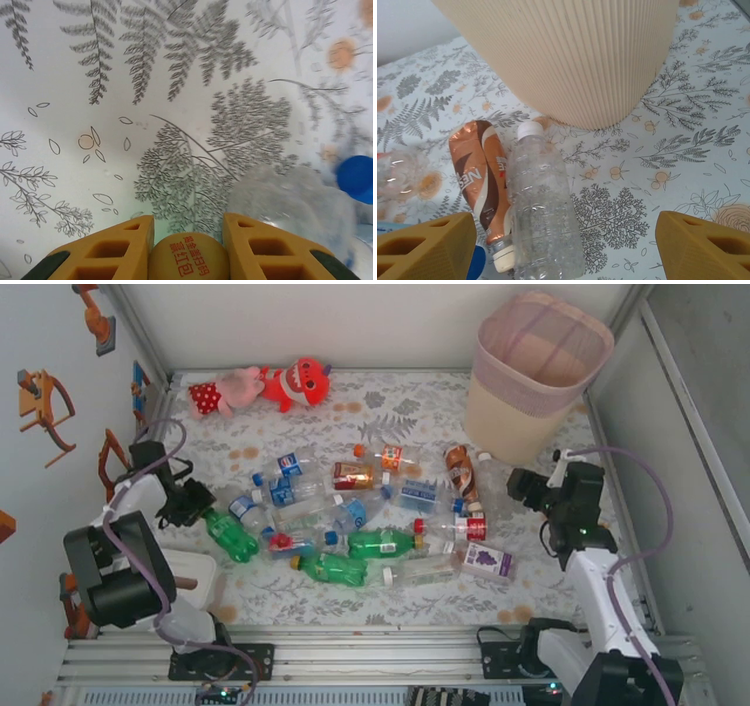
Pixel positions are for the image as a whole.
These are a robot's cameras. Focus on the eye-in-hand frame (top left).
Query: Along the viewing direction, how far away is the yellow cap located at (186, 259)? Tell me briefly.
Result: The distance from the camera to the yellow cap located at (186, 259) is 7.4 centimetres.
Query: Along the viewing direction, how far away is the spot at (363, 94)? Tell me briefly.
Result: The distance from the camera to the spot at (363, 94) is 16.1 centimetres.
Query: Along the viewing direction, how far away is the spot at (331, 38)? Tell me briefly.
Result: The distance from the camera to the spot at (331, 38) is 14.1 centimetres.
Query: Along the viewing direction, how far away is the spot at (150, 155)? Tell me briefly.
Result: The distance from the camera to the spot at (150, 155) is 12.4 centimetres.
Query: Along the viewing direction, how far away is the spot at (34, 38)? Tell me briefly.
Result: The distance from the camera to the spot at (34, 38) is 9.5 centimetres.
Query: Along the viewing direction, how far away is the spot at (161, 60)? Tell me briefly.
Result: The distance from the camera to the spot at (161, 60) is 11.3 centimetres.
